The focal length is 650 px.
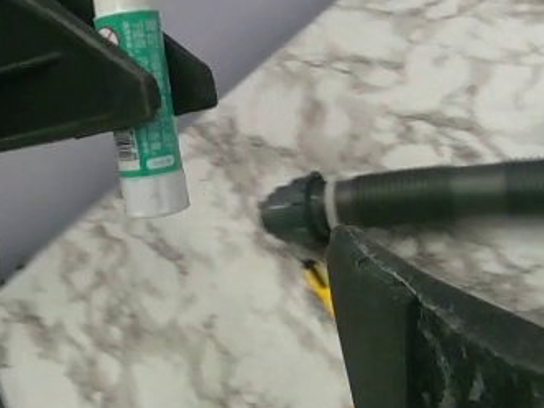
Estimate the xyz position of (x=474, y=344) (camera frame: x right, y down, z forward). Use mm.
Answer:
(25, 17, 85)

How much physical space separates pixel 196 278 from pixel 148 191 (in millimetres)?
461

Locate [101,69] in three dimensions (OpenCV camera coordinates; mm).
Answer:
(-48, -37, 173)

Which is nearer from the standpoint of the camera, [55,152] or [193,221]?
[193,221]

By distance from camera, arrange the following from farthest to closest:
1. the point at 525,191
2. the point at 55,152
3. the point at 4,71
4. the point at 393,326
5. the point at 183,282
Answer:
the point at 55,152, the point at 183,282, the point at 525,191, the point at 4,71, the point at 393,326

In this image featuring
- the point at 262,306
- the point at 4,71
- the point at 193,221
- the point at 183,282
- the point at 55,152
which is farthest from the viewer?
the point at 55,152

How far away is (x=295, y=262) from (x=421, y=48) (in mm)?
280

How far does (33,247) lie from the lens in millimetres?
804

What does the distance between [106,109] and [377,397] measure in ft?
0.345

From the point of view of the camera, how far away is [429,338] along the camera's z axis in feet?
0.298

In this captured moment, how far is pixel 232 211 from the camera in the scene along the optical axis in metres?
0.673

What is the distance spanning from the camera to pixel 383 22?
2.484ft

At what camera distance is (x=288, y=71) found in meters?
0.773

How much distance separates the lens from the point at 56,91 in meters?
0.183

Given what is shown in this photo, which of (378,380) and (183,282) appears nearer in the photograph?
(378,380)

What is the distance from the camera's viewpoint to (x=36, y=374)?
644 millimetres

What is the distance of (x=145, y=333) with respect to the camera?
2.038ft

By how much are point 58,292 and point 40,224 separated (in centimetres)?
12.7

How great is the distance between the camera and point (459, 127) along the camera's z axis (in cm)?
62.2

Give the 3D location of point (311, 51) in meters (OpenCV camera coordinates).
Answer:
(0.046, -0.184, 0.780)

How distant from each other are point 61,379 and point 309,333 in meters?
0.257

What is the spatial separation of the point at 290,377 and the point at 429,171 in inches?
7.83

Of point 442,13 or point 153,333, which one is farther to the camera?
point 442,13
